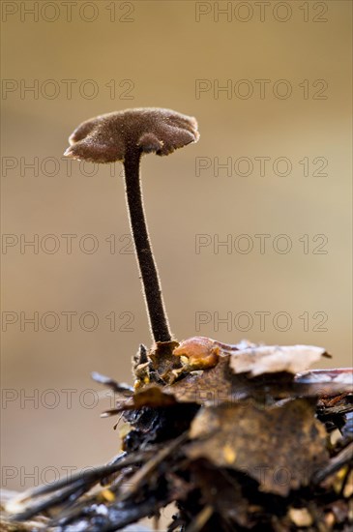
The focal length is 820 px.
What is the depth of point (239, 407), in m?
0.109
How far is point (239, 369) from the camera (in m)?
0.114
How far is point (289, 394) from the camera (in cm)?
11.3
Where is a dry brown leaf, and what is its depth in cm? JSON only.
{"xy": [262, 442], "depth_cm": 10.6}
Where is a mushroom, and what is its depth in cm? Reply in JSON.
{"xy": [130, 150], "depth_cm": 14.0}
